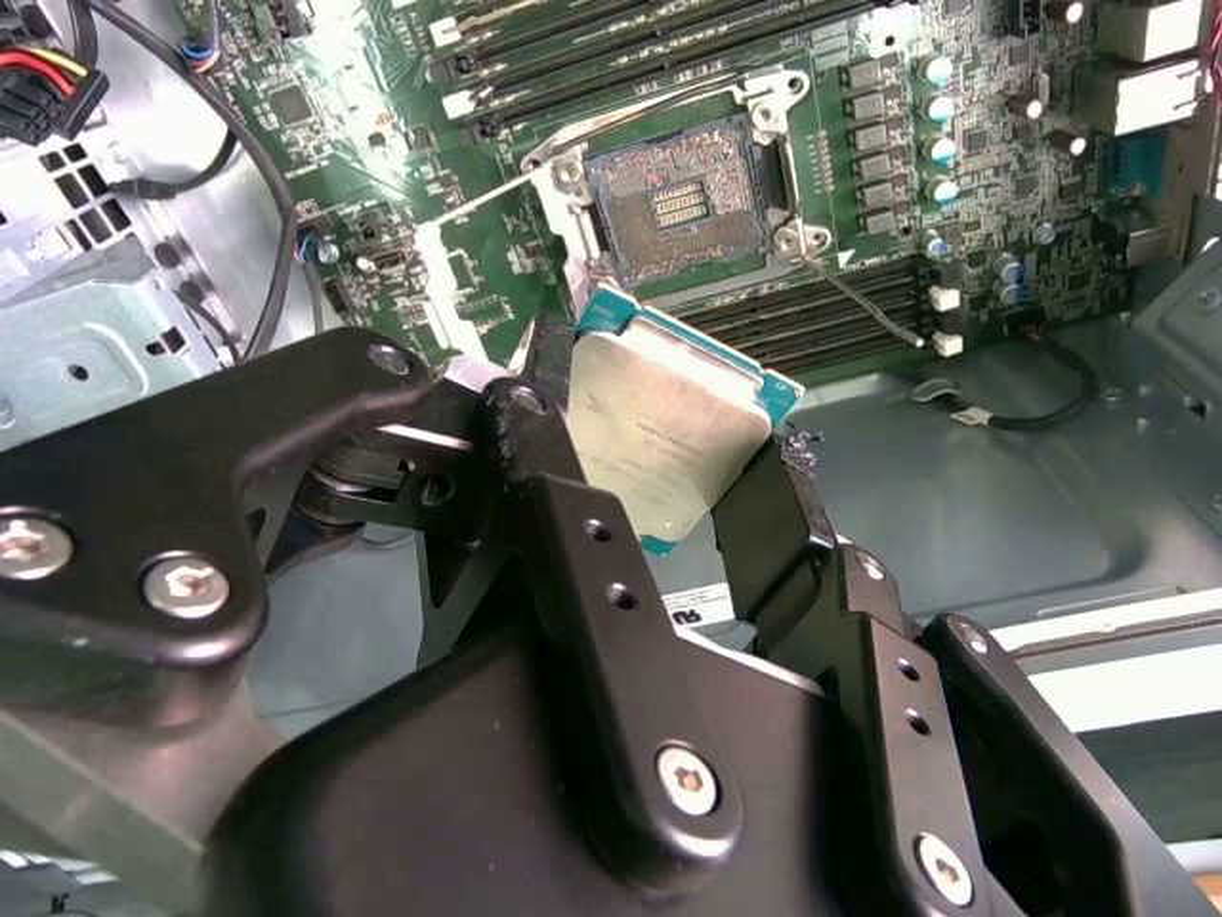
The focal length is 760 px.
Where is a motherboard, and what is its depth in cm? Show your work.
Position in the image: (745, 163)
Edges: (293, 189), (1159, 189)
Span in the image = 1159 - 293 = 866 px
True span ≈ 30.8 cm
Distance = focal length * true span / span in the image = 760 * 30.8 / 866 = 27.0 cm
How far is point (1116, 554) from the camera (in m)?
0.215
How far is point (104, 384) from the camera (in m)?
0.232
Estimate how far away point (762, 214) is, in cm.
27.7
